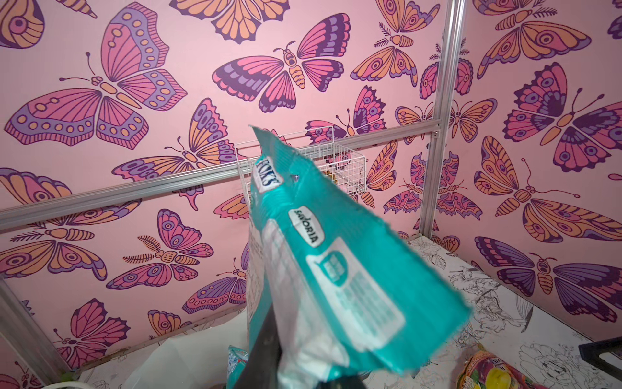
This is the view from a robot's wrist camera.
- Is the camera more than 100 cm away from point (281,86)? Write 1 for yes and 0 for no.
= 0
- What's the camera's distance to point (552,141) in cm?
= 51
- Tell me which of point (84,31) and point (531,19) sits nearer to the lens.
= point (84,31)
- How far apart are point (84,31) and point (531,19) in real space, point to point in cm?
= 94
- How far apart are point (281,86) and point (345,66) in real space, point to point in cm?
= 19
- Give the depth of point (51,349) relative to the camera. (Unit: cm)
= 53
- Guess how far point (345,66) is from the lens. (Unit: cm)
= 60
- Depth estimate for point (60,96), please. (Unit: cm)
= 41
